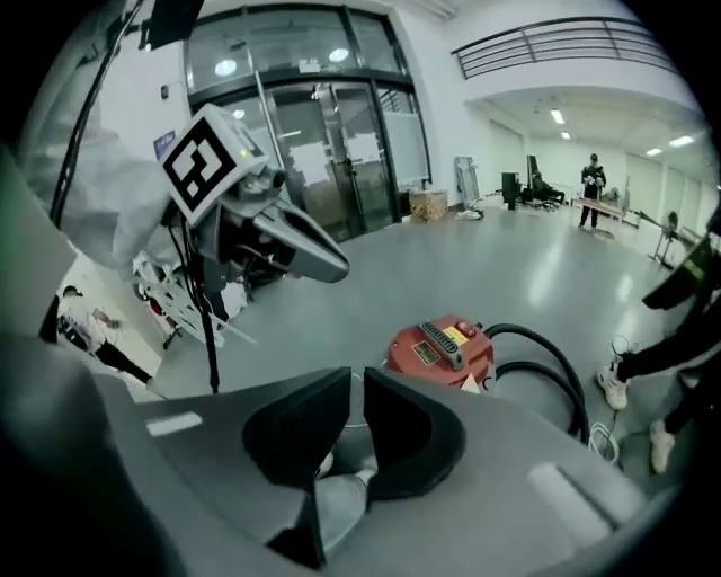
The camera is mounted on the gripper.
[request] Estimate how far from the lens the spot at (384,209) is. Answer in m. Use a full sentence.
[reply] The scene depth at the spot at (384,209) is 2.83 m.
[request] Estimate how far from the lens the spot at (430,131) is. Answer in m. Use a full sentence.
[reply] The scene depth at the spot at (430,131) is 2.36 m.
[request] Estimate how far from the lens the spot at (305,156) is. Answer in m. Use a full sentence.
[reply] The scene depth at the spot at (305,156) is 1.97 m.
[request] Estimate how far from the lens the spot at (370,257) is. Answer in m. Use a full sentence.
[reply] The scene depth at the spot at (370,257) is 1.99 m.
[request] Estimate how far from the lens the spot at (362,314) is. Answer in m. Use a full sentence.
[reply] The scene depth at the spot at (362,314) is 1.19 m.
